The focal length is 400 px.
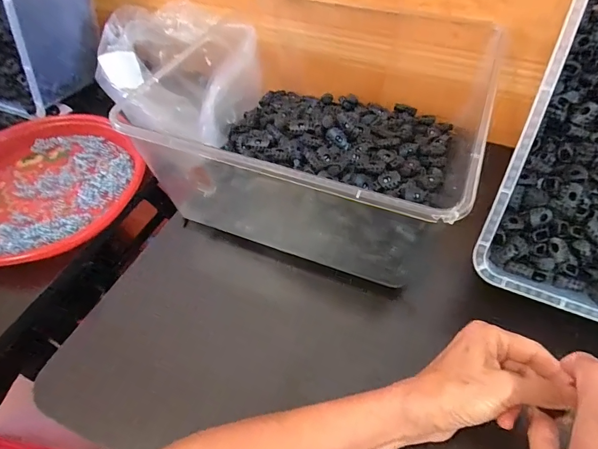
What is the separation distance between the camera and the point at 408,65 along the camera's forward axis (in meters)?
0.52

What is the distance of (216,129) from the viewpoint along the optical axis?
497 mm

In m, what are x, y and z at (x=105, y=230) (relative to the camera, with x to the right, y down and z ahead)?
(-0.228, 0.008, 0.467)

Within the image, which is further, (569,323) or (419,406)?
(569,323)

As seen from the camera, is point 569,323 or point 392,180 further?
point 569,323

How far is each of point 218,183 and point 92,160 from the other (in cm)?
20.2

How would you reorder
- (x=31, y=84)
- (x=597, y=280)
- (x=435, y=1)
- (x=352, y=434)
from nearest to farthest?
(x=352, y=434)
(x=597, y=280)
(x=435, y=1)
(x=31, y=84)

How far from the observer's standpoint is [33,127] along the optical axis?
1.766 feet

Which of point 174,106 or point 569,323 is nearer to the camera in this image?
point 569,323

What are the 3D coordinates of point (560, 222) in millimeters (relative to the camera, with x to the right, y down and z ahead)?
(217, -1, 330)

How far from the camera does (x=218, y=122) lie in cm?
49.7

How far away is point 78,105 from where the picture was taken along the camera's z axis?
642 mm

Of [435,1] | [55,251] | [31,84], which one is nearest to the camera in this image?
[55,251]

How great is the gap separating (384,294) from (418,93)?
287mm

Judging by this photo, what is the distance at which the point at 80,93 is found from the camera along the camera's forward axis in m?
0.64

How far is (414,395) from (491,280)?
4.69 inches

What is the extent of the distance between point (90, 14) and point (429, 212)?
1.993 ft

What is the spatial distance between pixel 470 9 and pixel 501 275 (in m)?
0.33

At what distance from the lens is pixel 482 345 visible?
286 millimetres

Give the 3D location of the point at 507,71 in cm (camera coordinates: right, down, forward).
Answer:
(23.3, -17.0, 44.9)

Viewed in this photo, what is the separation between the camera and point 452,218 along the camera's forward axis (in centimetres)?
26.2

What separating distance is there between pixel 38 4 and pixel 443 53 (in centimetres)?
53.5

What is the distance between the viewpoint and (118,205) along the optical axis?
1.510 ft
